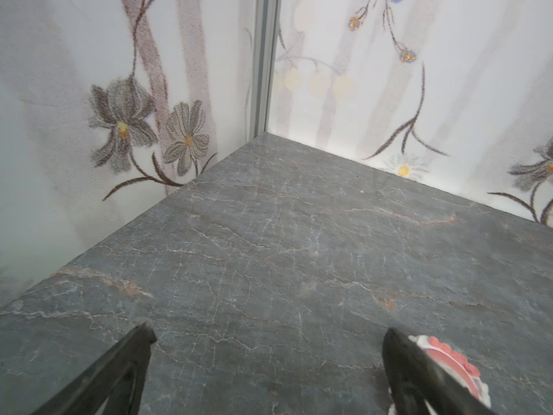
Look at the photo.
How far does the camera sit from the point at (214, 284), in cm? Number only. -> 21.9
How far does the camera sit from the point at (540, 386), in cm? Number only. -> 19.5
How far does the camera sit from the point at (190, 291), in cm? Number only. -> 21.1
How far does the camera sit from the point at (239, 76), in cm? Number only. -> 42.5
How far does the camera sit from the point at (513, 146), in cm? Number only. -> 38.4
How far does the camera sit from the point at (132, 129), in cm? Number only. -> 27.5
